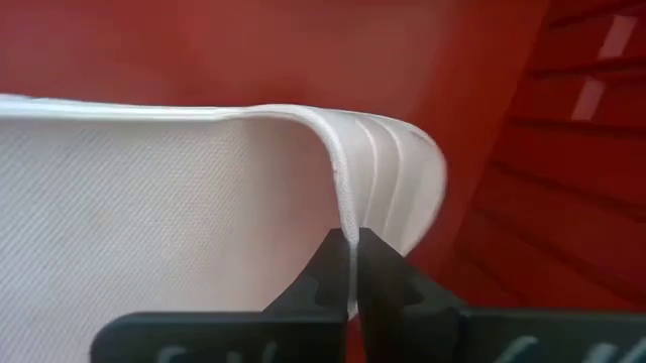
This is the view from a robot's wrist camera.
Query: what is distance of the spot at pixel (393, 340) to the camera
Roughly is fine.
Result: It's about 6 centimeters away.
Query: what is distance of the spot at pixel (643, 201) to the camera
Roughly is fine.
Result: It's about 12 centimeters away.
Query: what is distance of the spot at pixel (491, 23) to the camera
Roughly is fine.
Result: It's about 22 centimeters away.
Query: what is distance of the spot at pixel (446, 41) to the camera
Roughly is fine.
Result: It's about 21 centimeters away.
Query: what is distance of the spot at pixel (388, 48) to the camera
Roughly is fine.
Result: It's about 21 centimeters away.
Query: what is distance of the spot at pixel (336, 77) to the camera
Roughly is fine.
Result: It's about 21 centimeters away.
